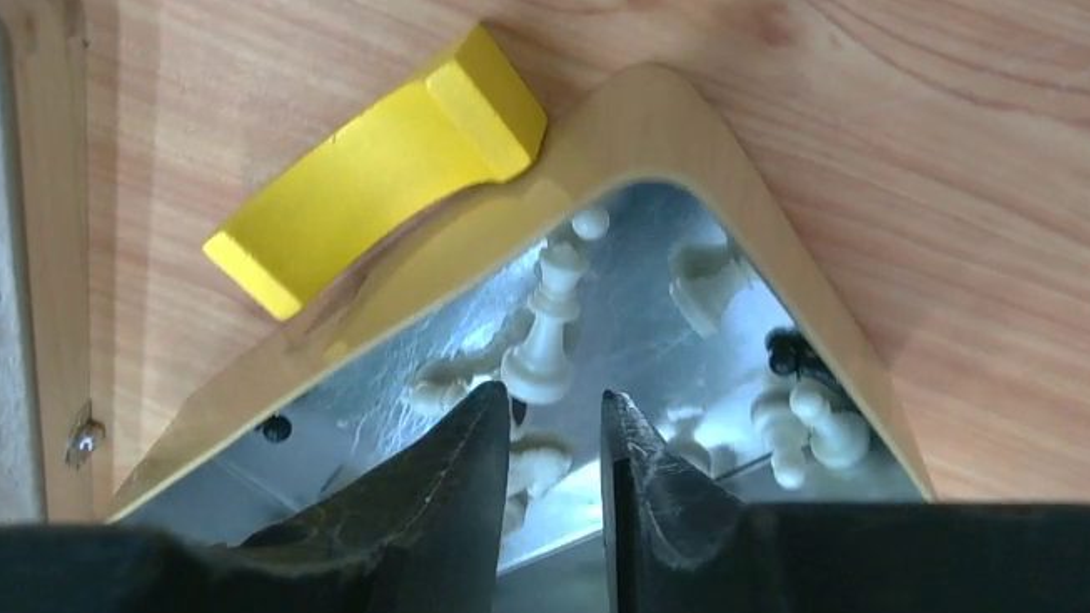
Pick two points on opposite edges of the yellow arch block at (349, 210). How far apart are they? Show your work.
Physical size ≈ 7.8 cm
Edge pixels: (244, 289), (522, 82)
Apparent size = √((522 - 244)² + (289 - 82)²) = 347 px
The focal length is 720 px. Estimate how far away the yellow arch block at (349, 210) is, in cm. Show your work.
Distance from the camera = focal length × physical size / apparent size = 720 × 7.8 / 347 = 16.2 cm
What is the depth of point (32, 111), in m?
0.149
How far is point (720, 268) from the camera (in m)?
0.173
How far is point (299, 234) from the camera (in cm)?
16.1
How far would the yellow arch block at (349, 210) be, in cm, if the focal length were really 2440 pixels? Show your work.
Distance from the camera = focal length × physical size / apparent size = 2440 × 7.8 / 347 = 54.8 cm
